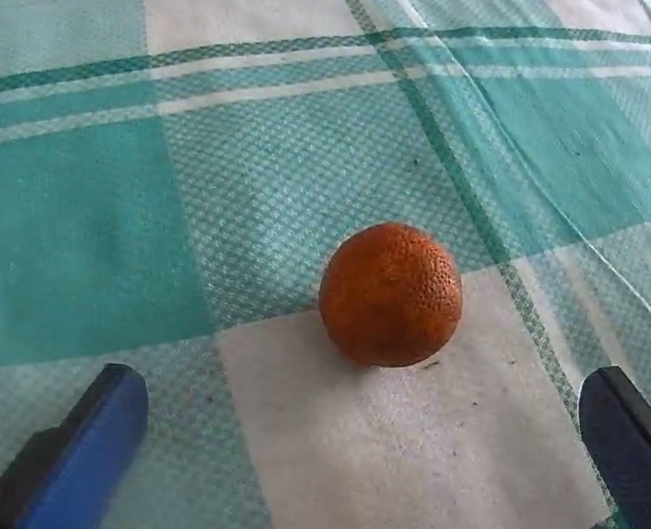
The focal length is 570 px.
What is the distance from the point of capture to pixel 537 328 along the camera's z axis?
0.145m

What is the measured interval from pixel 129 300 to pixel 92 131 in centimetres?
5.6

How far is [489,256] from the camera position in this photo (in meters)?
0.154

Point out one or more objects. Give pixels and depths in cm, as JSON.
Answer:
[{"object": "mandarin", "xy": [389, 295], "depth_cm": 11.6}]

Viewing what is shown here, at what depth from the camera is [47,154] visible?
0.483 ft

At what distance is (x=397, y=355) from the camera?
12.0 centimetres

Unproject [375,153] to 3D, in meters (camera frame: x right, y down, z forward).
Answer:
(0.015, -0.033, 0.167)

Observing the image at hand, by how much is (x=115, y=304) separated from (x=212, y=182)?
4.3 cm

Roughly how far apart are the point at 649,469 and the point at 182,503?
9.0 cm

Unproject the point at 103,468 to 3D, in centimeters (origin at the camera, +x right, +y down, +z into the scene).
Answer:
(-4.0, 3.7, 9.3)

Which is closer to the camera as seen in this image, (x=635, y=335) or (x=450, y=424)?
(x=450, y=424)

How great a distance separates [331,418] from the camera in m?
0.125

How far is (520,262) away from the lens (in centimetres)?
15.5

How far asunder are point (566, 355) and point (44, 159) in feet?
0.504

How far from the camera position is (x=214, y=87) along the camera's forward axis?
0.170 m

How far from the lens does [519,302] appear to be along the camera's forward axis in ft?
0.486

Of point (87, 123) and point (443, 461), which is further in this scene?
point (87, 123)

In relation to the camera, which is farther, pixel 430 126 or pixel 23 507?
pixel 430 126
